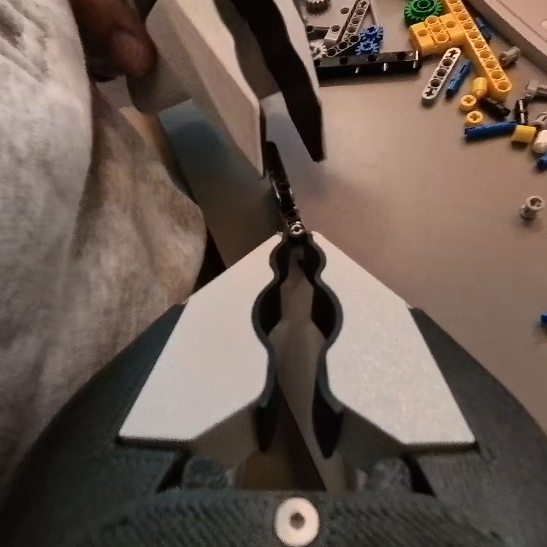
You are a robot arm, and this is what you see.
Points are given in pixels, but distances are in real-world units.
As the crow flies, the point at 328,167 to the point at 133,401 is 16cm.
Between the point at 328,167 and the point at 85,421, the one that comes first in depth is the point at 85,421.
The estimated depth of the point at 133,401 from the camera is 7cm.
